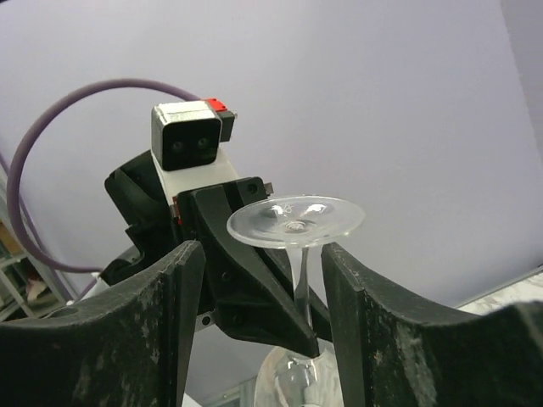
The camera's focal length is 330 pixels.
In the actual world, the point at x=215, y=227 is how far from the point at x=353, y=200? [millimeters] 549 mm.
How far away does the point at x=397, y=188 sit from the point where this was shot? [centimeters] 72.0 cm.
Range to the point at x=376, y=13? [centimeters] 63.2 cm.
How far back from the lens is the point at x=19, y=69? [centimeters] 61.3 cm.
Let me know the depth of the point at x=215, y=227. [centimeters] 21.1 cm.
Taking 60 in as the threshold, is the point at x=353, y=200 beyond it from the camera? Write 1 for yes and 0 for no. 0
